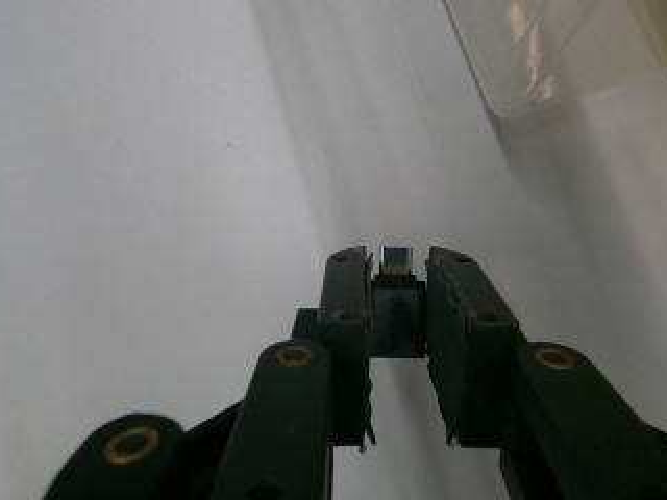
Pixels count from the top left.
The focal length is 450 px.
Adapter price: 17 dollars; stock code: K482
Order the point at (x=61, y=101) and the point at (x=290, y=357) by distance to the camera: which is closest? point at (x=290, y=357)
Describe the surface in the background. A smooth, pale grey-white surface
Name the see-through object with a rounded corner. A clear plastic container
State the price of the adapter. 17 dollars
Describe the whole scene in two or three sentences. A dark two-fingered gripper reaches in from the bottom of the view, with a small black piece with a shiny metal end between its fingertips. Below it is a plain, pale grey-white surface with soft shadows. The rounded corner of a clear plastic container shows at the top right.
